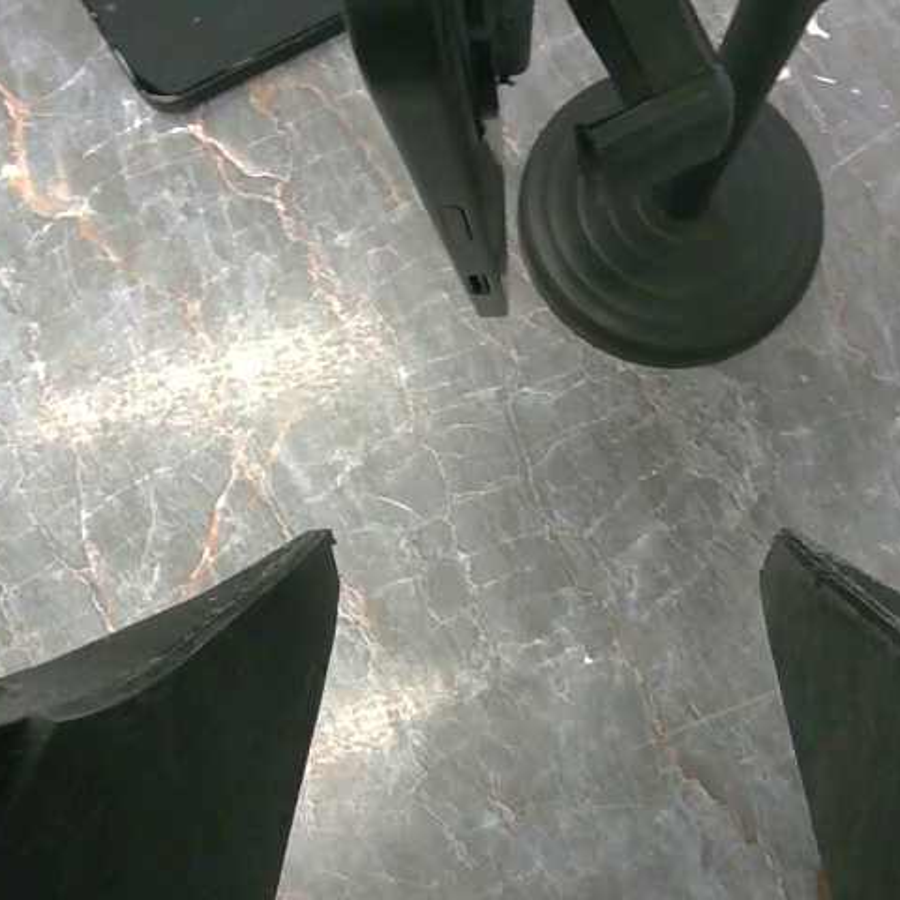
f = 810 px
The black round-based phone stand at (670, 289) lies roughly 16 centimetres from the fingertips.
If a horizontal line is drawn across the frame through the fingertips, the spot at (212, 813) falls below it.
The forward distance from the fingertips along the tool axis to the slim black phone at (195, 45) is 22 centimetres.
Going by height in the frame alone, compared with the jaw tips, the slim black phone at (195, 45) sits higher.
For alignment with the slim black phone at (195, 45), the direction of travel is left.
